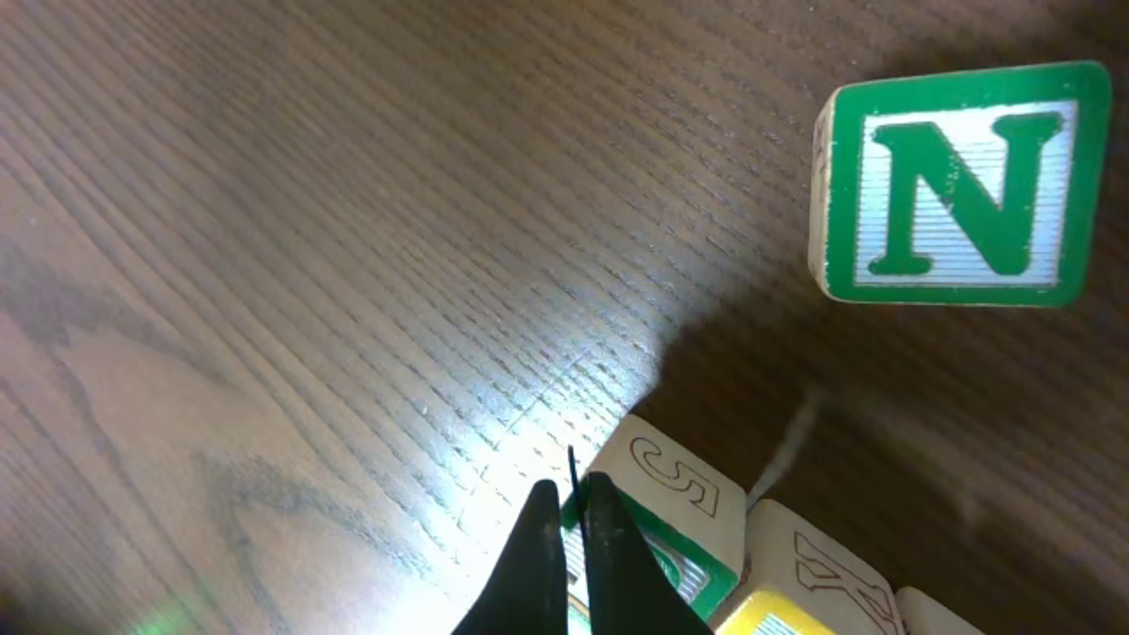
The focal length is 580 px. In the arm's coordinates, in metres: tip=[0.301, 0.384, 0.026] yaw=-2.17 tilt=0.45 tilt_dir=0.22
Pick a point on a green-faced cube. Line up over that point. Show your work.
Green-faced cube: at (694, 568)
Where the gripper would land: (610, 455)
Gap right in the image ≈ 0.022 m
Gap up in the image ≈ -0.006 m
Image right, in the arm's axes = (cos(yaw), sin(yaw)) = (cos(-2.17), sin(-2.17)) = (-0.564, -0.826)
Image up, in the arm's axes = (-sin(yaw), cos(yaw)) = (0.826, -0.564)
Move = gap right × image right + gap up × image up = 0.022 × (-0.564, -0.826) + (-0.006) × (0.826, -0.564) = (-0.017, -0.015) m
Target = tip + move = (0.301, 0.384) + (-0.017, -0.015) = (0.284, 0.369) m
Length of the move = √((-0.017)² + (-0.015)²) = 0.023 m
Lined up to begin with (within 0.02 m)? 0.023 ≥ 0.02, so no
